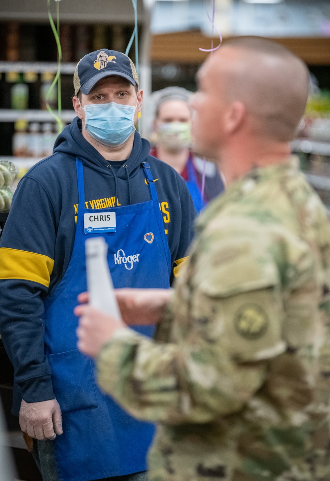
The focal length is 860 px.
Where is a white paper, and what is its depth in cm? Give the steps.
Pixel: (100, 277)
Edges: (92, 238), (108, 314)
Apparent size = sqrt((108 - 92)**2 + (314 - 238)**2) = 78 px
Real size ~ 14.8 cm
Depth = focal length * real size / apparent size = 860 * 14.8 / 78 = 163.2 cm
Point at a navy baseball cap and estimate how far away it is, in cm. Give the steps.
Pixel: (102, 69)
Edges: (73, 76), (132, 62)
Apparent size = sqrt((132 - 73)**2 + (76 - 62)**2) = 61 px
Real size ~ 16.9 cm
Depth = focal length * real size / apparent size = 860 * 16.9 / 61 = 238.3 cm
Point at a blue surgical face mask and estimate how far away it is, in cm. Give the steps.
Pixel: (110, 122)
Edges: (84, 118), (133, 125)
Apparent size = sqrt((133 - 84)**2 + (125 - 118)**2) = 49 px
Real size ~ 13.8 cm
Depth = focal length * real size / apparent size = 860 * 13.8 / 49 = 242.2 cm
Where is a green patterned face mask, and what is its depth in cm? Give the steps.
Pixel: (174, 135)
Edges: (156, 135), (191, 135)
Apparent size = 191 - 156 = 35 px
Real size ~ 13.9 cm
Depth = focal length * real size / apparent size = 860 * 13.9 / 35 = 341.5 cm
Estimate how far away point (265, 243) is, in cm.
154.3
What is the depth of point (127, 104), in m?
2.437
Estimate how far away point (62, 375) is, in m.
2.266
